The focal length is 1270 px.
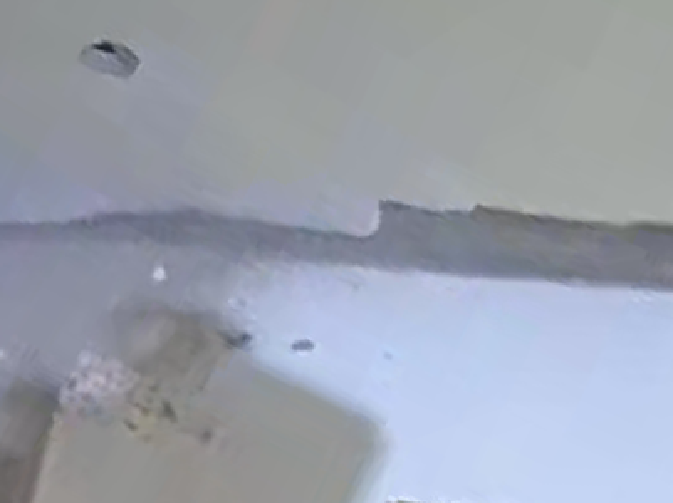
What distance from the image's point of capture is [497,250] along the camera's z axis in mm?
678

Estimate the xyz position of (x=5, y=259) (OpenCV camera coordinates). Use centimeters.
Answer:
(-18.0, 0.4, 69.6)

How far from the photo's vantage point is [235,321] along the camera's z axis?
69.5cm

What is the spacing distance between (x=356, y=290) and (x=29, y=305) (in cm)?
18.0

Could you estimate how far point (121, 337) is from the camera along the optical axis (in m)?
0.704

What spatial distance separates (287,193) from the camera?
68.2cm

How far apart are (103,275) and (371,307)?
14.9cm

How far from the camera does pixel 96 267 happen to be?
2.298 feet

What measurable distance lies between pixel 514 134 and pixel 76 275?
0.250 m

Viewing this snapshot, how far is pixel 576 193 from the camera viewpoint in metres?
0.661

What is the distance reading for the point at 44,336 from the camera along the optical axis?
2.305 feet

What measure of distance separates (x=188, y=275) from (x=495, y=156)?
18.1cm

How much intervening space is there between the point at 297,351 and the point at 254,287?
0.138 feet

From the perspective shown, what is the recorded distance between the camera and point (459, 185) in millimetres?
666

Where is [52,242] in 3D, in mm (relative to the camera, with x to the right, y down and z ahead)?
(-155, -5, 696)

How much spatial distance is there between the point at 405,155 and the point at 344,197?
40mm

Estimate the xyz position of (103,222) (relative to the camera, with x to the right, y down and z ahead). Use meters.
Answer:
(-0.127, -0.016, 0.694)

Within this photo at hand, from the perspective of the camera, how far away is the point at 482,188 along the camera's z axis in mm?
665
